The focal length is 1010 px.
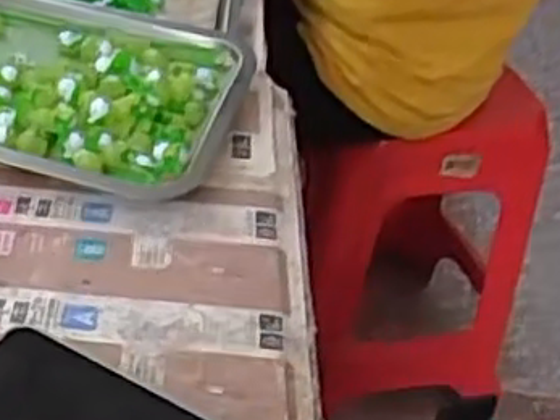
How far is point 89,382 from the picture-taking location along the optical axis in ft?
1.655

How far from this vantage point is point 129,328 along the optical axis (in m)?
0.558

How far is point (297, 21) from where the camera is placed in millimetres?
1299

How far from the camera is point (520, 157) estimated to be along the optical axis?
4.665ft

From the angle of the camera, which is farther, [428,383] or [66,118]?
[428,383]

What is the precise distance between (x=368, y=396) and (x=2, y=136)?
95.2 cm

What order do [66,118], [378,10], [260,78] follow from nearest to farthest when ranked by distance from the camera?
[66,118] → [260,78] → [378,10]

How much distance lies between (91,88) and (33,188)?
0.322 feet

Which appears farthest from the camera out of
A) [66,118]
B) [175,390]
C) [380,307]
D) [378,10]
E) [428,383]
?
[380,307]

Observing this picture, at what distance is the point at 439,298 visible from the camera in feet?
6.225

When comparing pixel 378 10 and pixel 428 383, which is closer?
pixel 378 10

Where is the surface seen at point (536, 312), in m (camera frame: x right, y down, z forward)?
(0.450, 0.187, 1.932)

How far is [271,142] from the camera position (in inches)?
29.07

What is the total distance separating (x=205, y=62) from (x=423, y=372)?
2.811ft

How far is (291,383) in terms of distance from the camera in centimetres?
54.7

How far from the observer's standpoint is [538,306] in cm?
195.4

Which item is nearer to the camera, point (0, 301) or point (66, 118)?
point (0, 301)

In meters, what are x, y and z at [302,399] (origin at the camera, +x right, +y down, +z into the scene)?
(0.011, 0.100, 0.540)

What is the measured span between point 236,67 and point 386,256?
3.603 feet

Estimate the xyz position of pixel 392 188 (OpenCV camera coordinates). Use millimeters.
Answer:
(144, -28, 1391)

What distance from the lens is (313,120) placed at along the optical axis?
129.0cm

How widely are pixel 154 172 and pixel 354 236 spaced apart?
0.797 meters

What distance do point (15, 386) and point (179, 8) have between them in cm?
54.3
